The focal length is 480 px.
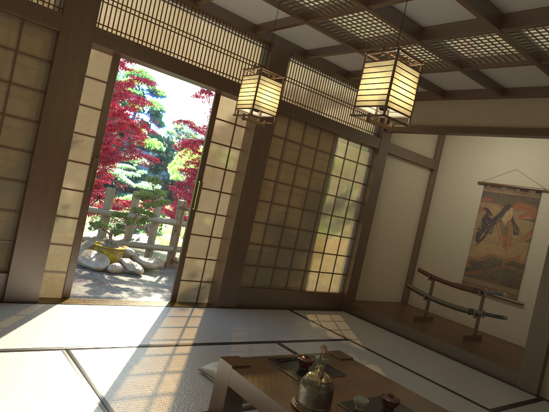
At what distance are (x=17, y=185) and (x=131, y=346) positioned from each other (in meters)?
1.62

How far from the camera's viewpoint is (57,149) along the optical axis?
12.8 feet

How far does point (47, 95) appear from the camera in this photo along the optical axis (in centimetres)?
381

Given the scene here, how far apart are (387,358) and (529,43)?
3.06 m

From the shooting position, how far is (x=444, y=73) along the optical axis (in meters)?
5.15

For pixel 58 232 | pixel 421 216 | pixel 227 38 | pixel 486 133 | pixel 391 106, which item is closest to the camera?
pixel 391 106

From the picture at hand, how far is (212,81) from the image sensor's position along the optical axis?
4.70 m

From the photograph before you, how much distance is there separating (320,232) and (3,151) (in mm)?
3642

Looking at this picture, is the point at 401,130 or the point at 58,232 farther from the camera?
the point at 401,130

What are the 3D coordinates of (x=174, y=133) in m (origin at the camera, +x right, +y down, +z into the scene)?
(-2.35, -1.70, 11.18)

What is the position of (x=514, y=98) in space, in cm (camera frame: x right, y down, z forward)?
(259, -116, 514)

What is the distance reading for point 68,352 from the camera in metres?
3.14

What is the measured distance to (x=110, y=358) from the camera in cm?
318

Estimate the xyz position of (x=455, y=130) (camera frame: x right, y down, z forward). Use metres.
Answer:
(2.13, -0.89, 5.58)

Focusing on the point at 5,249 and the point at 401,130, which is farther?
the point at 401,130

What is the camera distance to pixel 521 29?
354 centimetres

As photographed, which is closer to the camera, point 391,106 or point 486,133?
point 391,106

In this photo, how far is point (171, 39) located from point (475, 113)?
346cm

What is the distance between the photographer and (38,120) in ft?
12.7

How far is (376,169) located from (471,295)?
220 centimetres

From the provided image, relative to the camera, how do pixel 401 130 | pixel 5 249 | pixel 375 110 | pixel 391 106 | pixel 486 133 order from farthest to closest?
pixel 401 130
pixel 486 133
pixel 5 249
pixel 375 110
pixel 391 106

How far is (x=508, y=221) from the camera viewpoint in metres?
6.32

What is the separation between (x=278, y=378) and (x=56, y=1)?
3372mm
